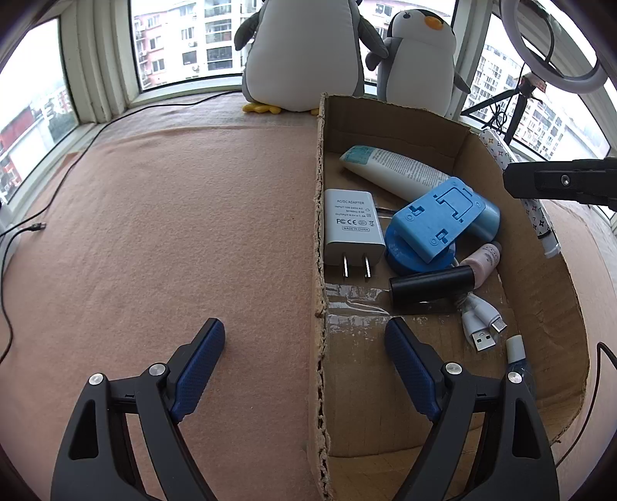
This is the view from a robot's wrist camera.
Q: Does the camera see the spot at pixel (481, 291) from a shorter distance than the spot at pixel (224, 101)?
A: yes
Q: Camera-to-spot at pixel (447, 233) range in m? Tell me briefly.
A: 0.126 metres.
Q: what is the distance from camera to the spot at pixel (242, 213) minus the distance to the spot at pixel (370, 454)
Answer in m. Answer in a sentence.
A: Depth difference is 0.085 metres.
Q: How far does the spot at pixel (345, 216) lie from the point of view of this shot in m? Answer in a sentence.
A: The camera is 0.136 metres from the spot at pixel (345, 216).
